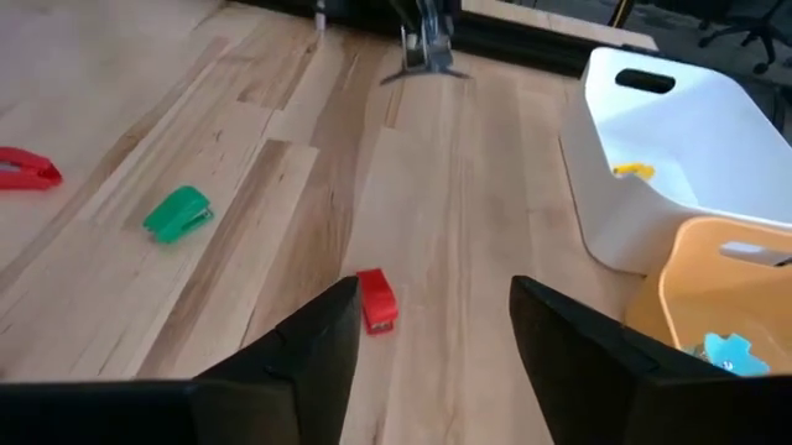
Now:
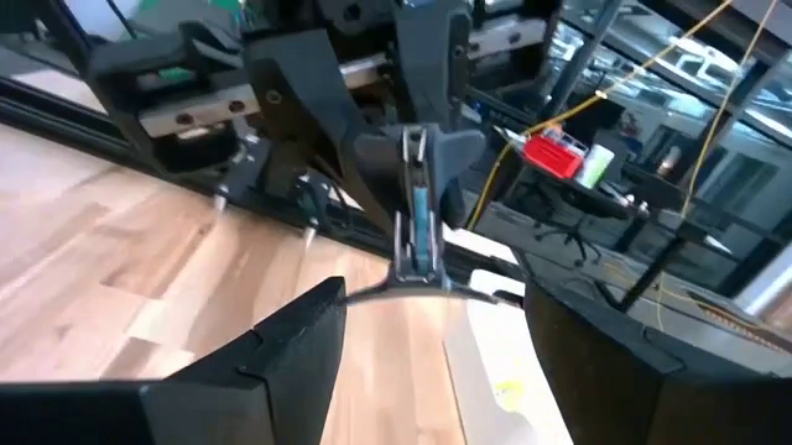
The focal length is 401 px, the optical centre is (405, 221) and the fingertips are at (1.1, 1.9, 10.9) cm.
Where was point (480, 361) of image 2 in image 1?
[596, 139]
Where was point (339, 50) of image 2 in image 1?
out of view
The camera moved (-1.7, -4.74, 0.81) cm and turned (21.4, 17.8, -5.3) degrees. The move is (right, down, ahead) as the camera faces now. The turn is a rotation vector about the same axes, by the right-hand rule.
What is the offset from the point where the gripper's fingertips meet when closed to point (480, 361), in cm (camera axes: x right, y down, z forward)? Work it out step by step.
Same point in image 1: (596, 139)
Lens distortion: small
With the camera's turn undone = (596, 139) rotated by (-21.4, -17.8, 5.3) degrees = (457, 303)
Parallax in y = 303 - 361 = -58 px
Pixels from centre = 303 - 221 = 82 px
Depth = (focal length × move down - pixels from centre × move ahead) / parallax = (401 × (-4.74) - 82 × 0.81) / (-58) = (-1900.74 - 66.42) / (-58) = -1967.16 / (-58) = 33.9 cm
Right of the camera = (x - centre x) × depth / focal length = (480 - 405) × 33.9 / 401 = 6.3 cm
Down from the camera = (y - centre y) × depth / focal length = (361 - 221) × 33.9 / 401 = 11.8 cm
Offset = (right, down, depth) - fingertips = (6.3, 11.8, 33.9) - (1.1, 1.9, 10.9) = (5.2, 9.9, 23.0) cm
Between the fingers? no
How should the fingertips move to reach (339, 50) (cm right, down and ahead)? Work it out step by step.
Same point in image 1: out of view, so can't triangulate
Depth ≈ 15.6 cm
Right of the camera = (x - centre x) × depth / focal length = (339 - 405) × 15.6 / 401 = -2.6 cm
Down from the camera = (y - centre y) × depth / focal length = (50 - 221) × 15.6 / 401 = -6.7 cm
Offset = (right, down, depth) - fingertips = (-2.6, -6.7, 15.6) - (1.1, 1.9, 10.9) = (-3.7, -8.6, 4.7) cm
Between the fingers? no
